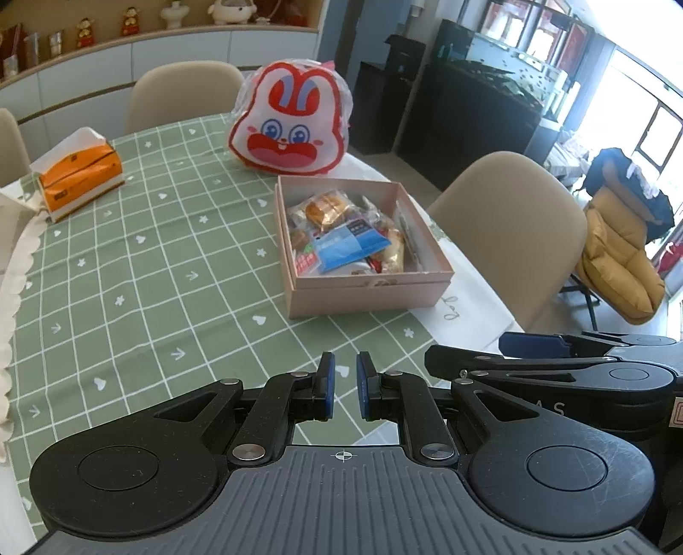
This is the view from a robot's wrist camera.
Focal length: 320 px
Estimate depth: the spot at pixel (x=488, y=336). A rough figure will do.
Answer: 40 centimeters
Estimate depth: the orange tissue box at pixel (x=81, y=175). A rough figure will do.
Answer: 37 centimeters
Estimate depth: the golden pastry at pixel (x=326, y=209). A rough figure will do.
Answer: 40 centimeters
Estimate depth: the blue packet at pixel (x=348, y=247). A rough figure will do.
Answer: 38 centimeters
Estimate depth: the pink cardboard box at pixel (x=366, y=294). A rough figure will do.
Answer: 36 centimeters
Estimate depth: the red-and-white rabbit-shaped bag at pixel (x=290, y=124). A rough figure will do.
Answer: 47 centimeters
